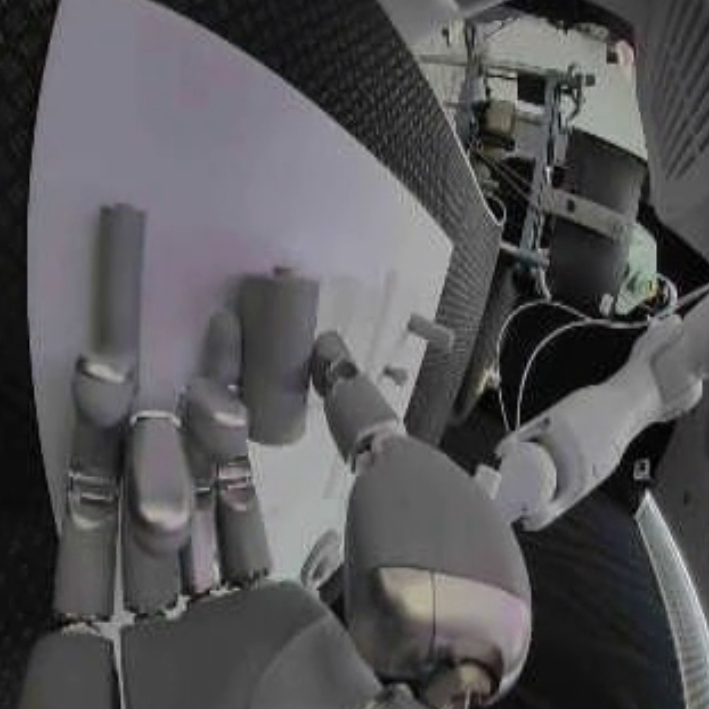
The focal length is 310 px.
[request] Work out how far pixel column 379, row 343 is from the camera's viewpoint. Measure in m. Answer in JSON.
[reply] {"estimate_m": 0.253}
[request] For this image, is the camera closer to pixel column 222, row 331 or not, when compared with pixel column 67, row 165? Answer in JSON.
[reply] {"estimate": false}
[request] How far away does pixel column 354, row 302 sit from the point where this was shot in m? Answer in JSON.
[reply] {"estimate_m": 0.212}
